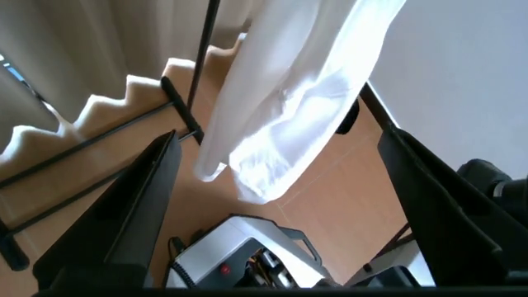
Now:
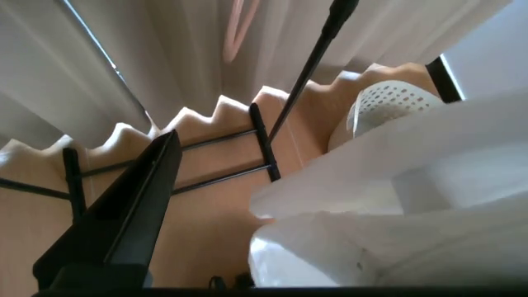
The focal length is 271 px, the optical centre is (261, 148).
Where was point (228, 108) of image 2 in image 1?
[138, 87]
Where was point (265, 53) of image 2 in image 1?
[163, 22]
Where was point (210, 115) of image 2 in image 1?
[123, 97]
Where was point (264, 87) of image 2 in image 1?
[170, 59]
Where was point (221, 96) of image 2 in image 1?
[129, 76]
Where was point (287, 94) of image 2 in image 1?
[193, 62]
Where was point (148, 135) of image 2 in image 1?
[57, 133]
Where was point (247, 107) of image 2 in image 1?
[158, 82]
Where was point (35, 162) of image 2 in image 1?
out of view
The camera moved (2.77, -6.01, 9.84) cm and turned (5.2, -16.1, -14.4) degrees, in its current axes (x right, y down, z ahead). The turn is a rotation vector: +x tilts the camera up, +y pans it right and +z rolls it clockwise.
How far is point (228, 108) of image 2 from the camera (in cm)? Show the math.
Match in image 1: (138, 87)
Lens distortion: small
With the camera's turn undone = (138, 87) rotated by (-5.2, 16.1, 14.4) degrees = (236, 99)
Parallax in y = 99 - 108 = -9 px, too small to triangulate
Depth by eye: about 120.0 cm
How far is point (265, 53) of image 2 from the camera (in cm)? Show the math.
Match in image 1: (163, 22)
Lens distortion: small
With the camera's turn undone = (163, 22) rotated by (-5.2, 16.1, 14.4) degrees = (273, 46)
Parallax in x = 273 - 265 = 8 px, too small to triangulate
Depth by eye: about 87.7 cm
